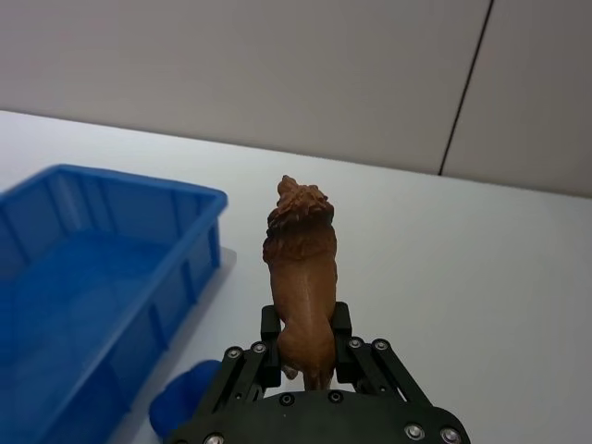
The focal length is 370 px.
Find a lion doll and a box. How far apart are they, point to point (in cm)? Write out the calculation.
Lion doll: at (301, 264), depth ≈ 16.1 cm
Box: at (140, 188), depth ≈ 32.7 cm
Gap across the image ≈ 15.0 cm
Depth gap = 32.7 − 16.1 = 16.6 cm
Straight-line distance = √(gap across the image² + depth gap²) = √(15.0² + 16.6²) = 22.4 cm
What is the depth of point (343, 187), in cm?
48.1
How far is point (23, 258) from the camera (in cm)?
31.7
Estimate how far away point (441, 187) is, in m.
0.49
